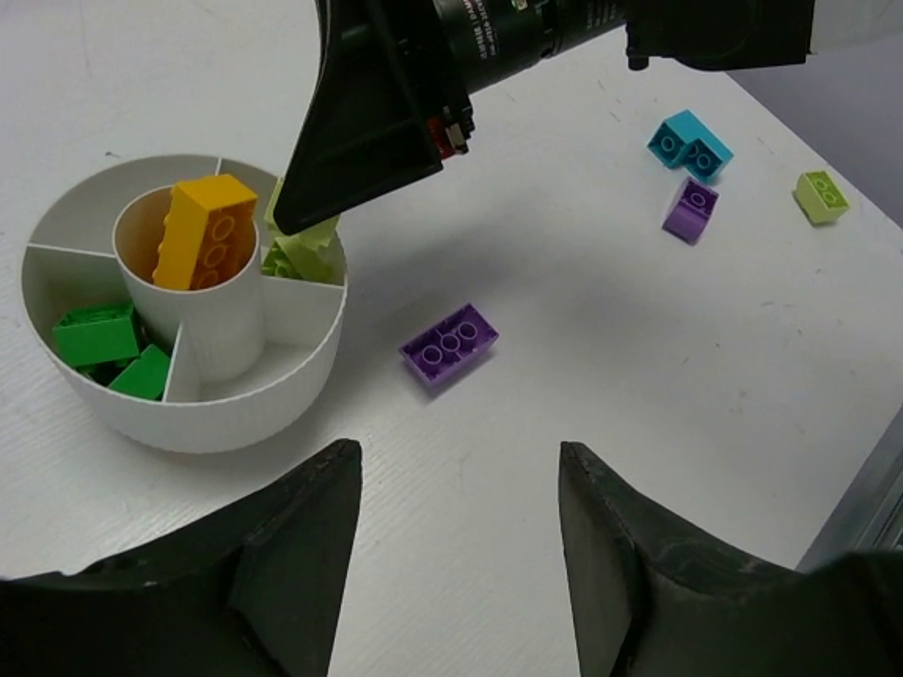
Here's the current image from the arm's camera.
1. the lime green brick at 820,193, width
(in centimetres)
approx. 4.4 centimetres
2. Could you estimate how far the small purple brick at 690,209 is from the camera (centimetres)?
approx. 53.1 centimetres
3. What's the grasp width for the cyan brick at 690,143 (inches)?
approx. 1.9 inches
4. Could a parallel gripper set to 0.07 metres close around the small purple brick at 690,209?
yes
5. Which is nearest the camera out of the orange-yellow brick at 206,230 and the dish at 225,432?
the orange-yellow brick
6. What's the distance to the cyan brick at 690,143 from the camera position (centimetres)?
approx. 56.1 centimetres
